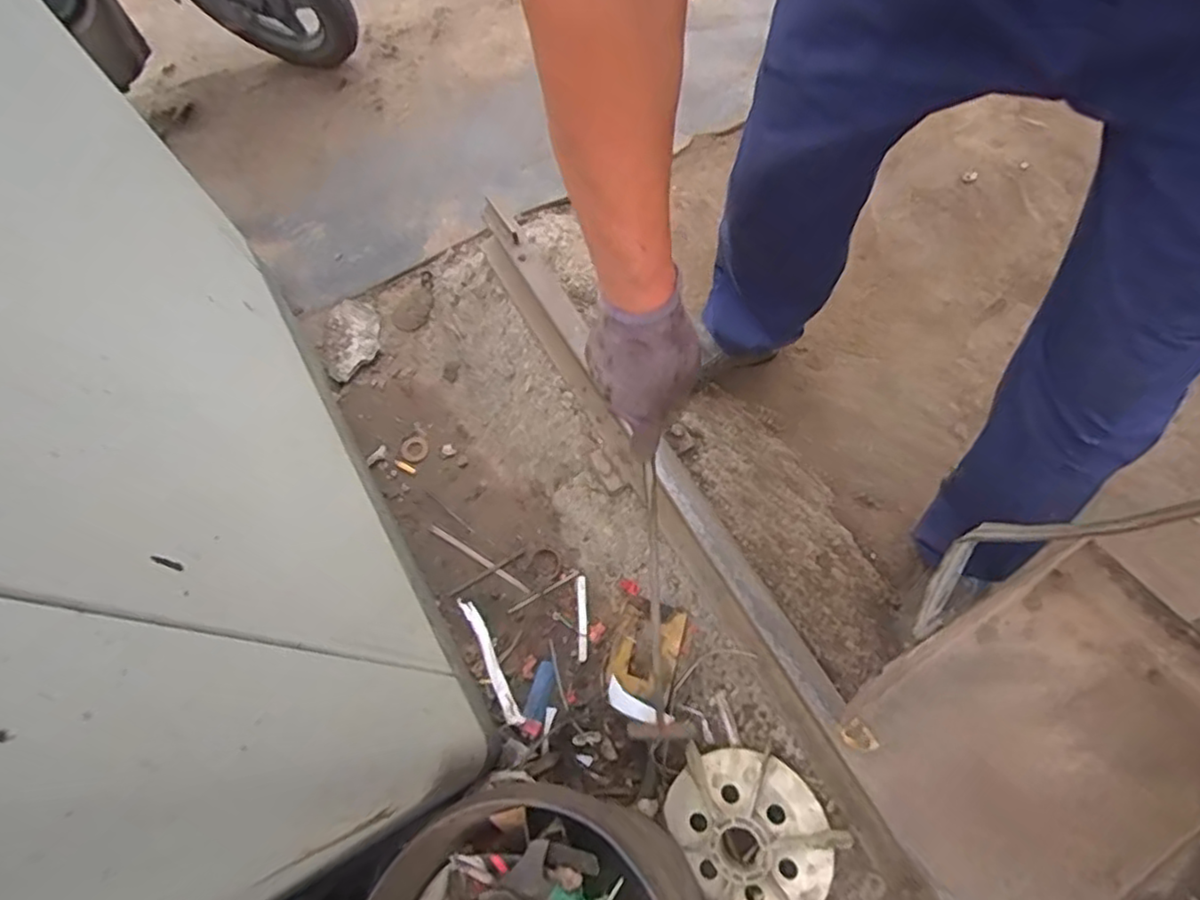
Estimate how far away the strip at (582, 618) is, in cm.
97.6
